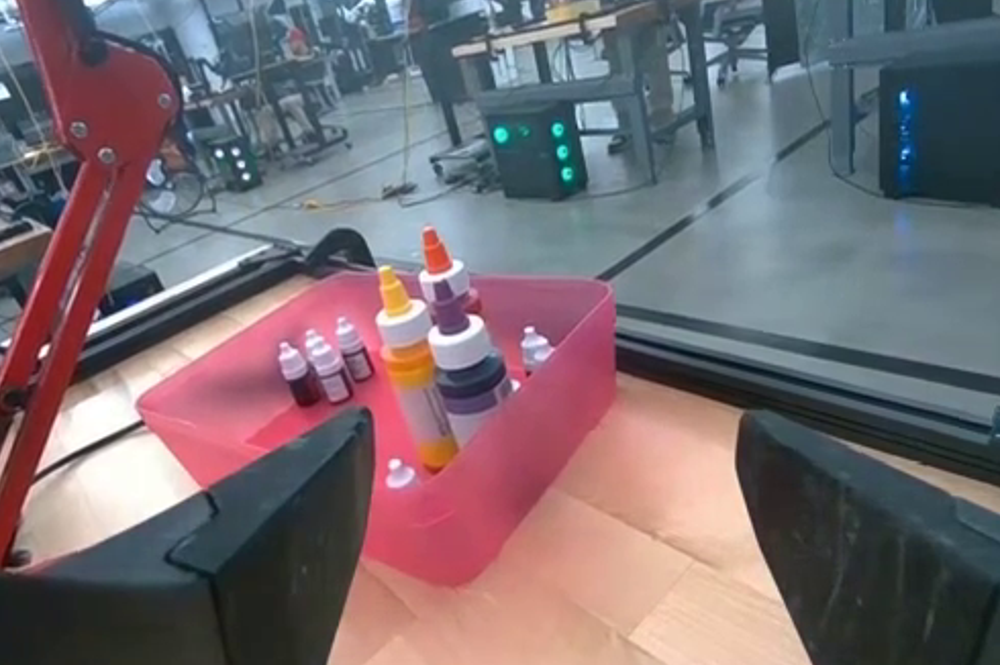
Say whether the arm needs to shift left or right to align with the pink tray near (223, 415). Tell me briefly.
I'm going with left.
How far must the end effector move forward until its tips are level with the pink tray, in cm? Tell me briefly.
Approx. 30.8 cm.
